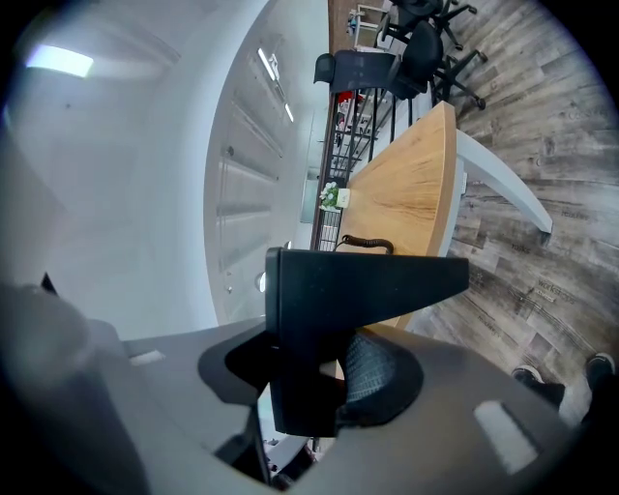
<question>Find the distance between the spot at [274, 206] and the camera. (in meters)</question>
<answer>5.907 m</answer>
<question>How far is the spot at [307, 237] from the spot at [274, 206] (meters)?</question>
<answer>1.952 m</answer>
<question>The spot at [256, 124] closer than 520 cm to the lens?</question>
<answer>yes</answer>
